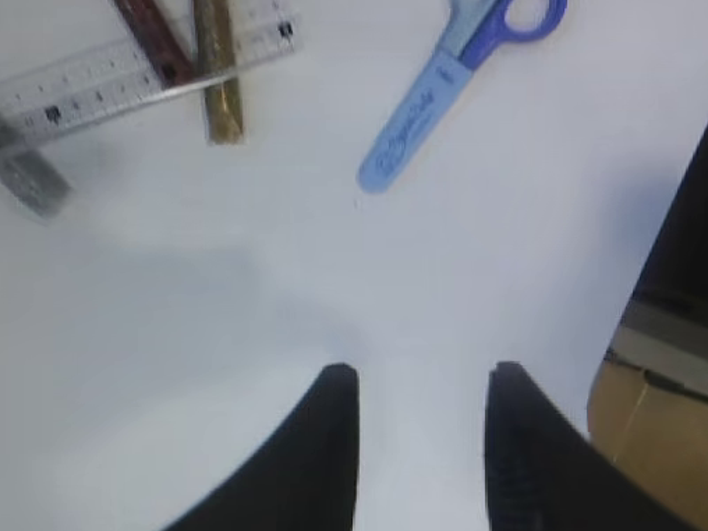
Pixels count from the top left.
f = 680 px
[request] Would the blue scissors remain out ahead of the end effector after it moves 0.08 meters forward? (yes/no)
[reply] yes
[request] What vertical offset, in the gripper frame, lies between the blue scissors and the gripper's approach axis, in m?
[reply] 0.052 meters up in the tool frame.
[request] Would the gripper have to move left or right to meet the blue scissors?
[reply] Right, that's it.
